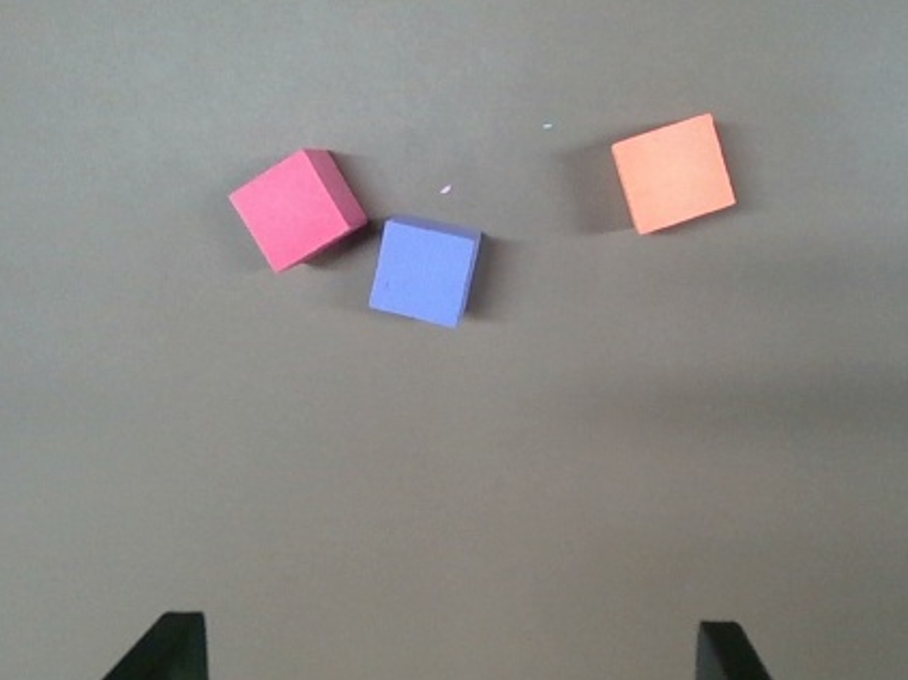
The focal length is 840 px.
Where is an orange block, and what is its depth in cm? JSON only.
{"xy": [672, 168], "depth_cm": 51.9}
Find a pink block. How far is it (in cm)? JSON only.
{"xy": [299, 204], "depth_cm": 54.4}
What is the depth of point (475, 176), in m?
0.587
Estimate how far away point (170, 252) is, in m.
0.612
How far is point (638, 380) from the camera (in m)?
0.611
